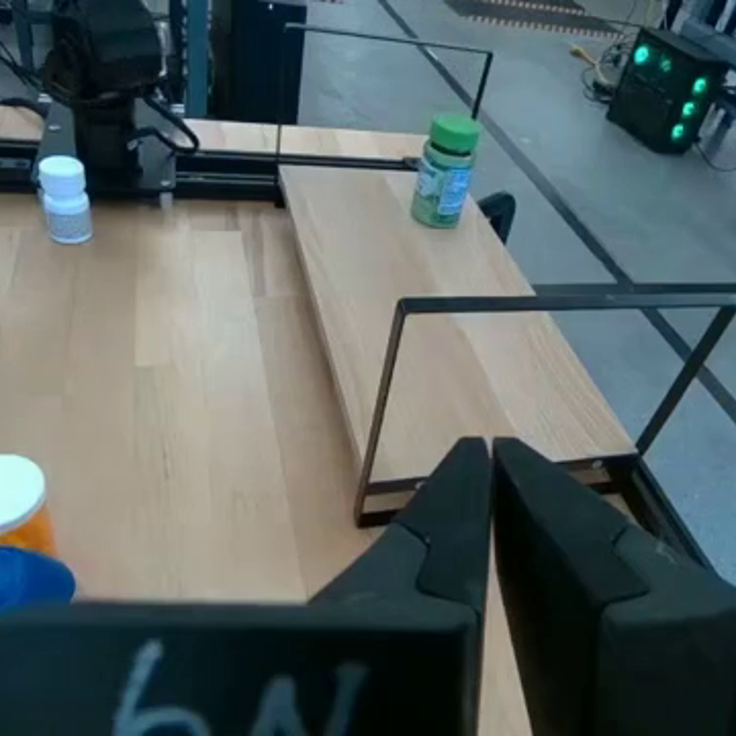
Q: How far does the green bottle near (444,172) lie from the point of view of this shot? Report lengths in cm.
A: 62 centimetres
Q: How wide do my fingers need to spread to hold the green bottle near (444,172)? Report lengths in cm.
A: 5 centimetres
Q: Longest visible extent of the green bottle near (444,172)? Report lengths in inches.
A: 4 inches
